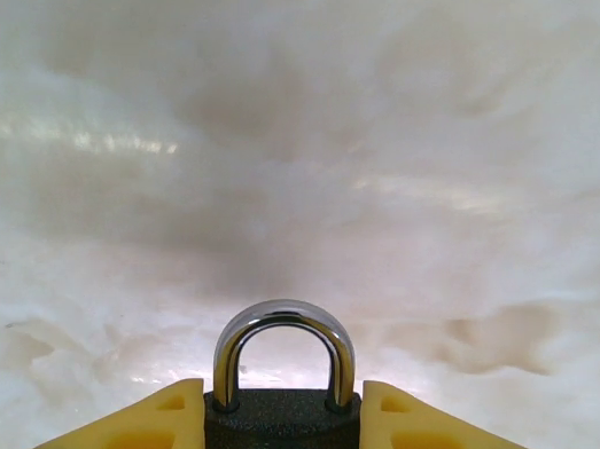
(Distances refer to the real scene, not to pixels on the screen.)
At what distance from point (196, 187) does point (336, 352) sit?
0.064 meters

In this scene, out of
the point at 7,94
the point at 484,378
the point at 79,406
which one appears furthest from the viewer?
the point at 484,378

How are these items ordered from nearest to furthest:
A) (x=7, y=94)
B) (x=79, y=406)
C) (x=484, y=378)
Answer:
(x=7, y=94) → (x=79, y=406) → (x=484, y=378)

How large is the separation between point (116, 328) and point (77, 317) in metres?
0.011

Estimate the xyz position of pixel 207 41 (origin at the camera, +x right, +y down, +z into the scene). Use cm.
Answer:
(-2.4, -4.7, 11.6)

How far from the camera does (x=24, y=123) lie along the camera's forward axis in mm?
113

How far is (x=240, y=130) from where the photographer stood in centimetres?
12.3

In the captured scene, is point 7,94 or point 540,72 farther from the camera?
point 540,72

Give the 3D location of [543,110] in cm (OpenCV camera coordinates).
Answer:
(7.1, -3.3, 13.6)

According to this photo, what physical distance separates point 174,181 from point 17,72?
0.047m

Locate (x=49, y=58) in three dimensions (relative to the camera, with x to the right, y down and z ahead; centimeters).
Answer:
(-6.3, -4.1, 11.1)

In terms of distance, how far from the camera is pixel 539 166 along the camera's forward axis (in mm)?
140

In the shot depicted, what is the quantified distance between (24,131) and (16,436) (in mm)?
93

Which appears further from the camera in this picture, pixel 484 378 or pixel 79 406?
pixel 484 378

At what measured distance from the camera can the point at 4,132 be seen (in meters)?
0.113

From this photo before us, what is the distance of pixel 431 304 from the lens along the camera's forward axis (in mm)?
145

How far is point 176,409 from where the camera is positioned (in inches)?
3.08

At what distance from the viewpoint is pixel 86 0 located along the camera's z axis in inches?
4.31

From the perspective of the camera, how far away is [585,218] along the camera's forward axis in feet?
0.481

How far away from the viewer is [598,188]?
145 millimetres

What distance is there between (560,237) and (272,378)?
102 millimetres

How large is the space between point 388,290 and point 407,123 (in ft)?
0.165

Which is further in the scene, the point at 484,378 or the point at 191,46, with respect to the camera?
the point at 484,378
